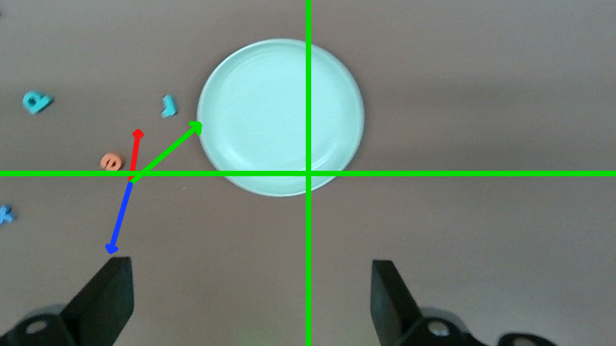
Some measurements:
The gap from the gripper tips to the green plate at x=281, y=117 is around 35.4 centimeters.
